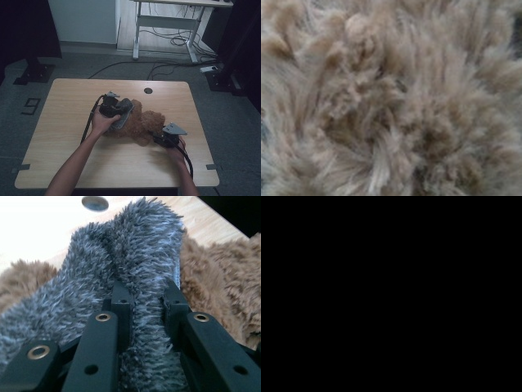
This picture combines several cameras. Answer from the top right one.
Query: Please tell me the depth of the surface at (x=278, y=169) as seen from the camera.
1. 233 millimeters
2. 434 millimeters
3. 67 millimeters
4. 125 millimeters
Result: 3
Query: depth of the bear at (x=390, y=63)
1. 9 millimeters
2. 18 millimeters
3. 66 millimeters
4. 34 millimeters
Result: 3
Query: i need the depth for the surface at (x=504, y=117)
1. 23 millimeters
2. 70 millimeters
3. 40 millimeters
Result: 2
